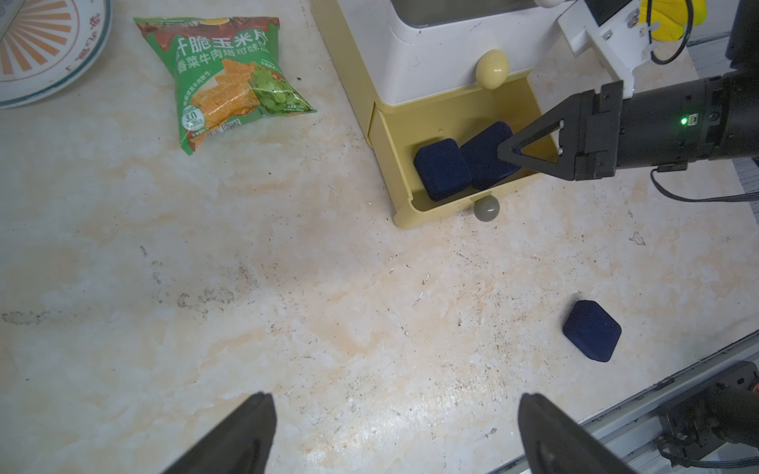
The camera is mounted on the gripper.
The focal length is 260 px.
To reach the horizontal middle of the picture, the green snack packet at (219, 55) must slide right.
Along the image's vertical axis, the green snack packet at (219, 55) is displaced from the grey knob at (486, 206) in this direction: up.
from the camera's view, the grey knob at (486, 206) is, relative to the green snack packet at (219, 55), on the right.
